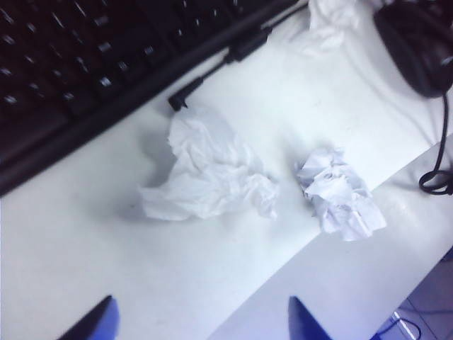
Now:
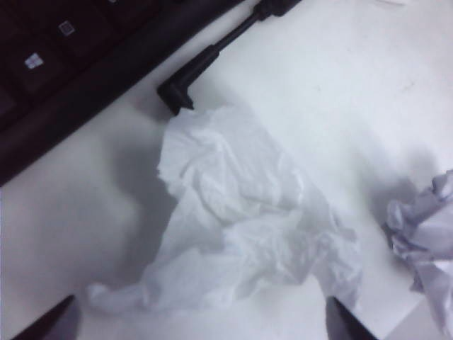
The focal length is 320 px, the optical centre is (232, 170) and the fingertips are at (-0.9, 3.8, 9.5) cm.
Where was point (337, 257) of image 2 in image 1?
[263, 186]
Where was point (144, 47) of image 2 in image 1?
[162, 76]
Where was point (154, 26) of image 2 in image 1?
[168, 66]
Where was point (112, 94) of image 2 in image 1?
[144, 101]
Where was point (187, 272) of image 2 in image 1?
[183, 184]
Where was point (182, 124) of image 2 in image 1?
[181, 116]
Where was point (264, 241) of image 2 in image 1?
[224, 177]
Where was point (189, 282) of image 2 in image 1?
[184, 189]
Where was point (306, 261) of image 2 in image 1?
[247, 189]
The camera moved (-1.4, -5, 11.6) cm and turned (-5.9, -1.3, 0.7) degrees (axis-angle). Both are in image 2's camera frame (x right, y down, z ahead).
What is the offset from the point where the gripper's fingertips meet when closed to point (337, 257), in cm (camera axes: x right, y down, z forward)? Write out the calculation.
Same point in image 1: (263, 186)
Lens distortion: small
Without the rotation = (263, 186) rotated by (5.9, 1.3, -0.7) degrees = (270, 153)
Shift in y = 153 − 257 = -104 px
Pixels from centre = 153 − 170 = -17 px
Depth = (focal length × move down − pixels from centre × move ahead) ÷ shift = (320 × (-5) − (-17) × 11.6) ÷ (-104) = (-1600 − (-197.2)) ÷ (-104) = -1402.8 ÷ (-104) = 13.5 cm
Right of the camera = (x − centre x) × depth ÷ focal length = (337 − 232) × 13.5 ÷ 320 = 4.4 cm
Down from the camera = (y − centre y) × depth ÷ focal length = (257 − 170) × 13.5 ÷ 320 = 3.7 cm
Offset = (right, down, depth) − fingertips = (4.4, 3.7, 13.5) − (-0.9, 3.8, 9.5) = (5.3, -0.1, 4.0) cm
Between the fingers? no
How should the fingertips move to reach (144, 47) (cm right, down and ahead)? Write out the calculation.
Same point in image 1: (162, 76)
Lens distortion: small
Without the rotation = (162, 76) rotated by (5.9, 1.3, -0.7) degrees = (166, 40)
Shift in x = 166 − 144 = 22 px
Pixels from centre = 166 − 232 = -66 px
Depth = (focal length × move right − pixels from centre × move ahead) ÷ shift = (320 × (-1.4) − (-66) × 11.6) ÷ 22 = (-448 − (-765.6)) ÷ 22 = 317.6 ÷ 22 = 14.4 cm
Right of the camera = (x − centre x) × depth ÷ focal length = (144 − 232) × 14.4 ÷ 320 = -4.0 cm
Down from the camera = (y − centre y) × depth ÷ focal length = (47 − 170) × 14.4 ÷ 320 = -5.5 cm
Offset = (right, down, depth) − fingertips = (-4.0, -5.5, 14.4) − (-0.9, 3.8, 9.5) = (-3.1, -9.3, 4.9) cm
Between the fingers? no
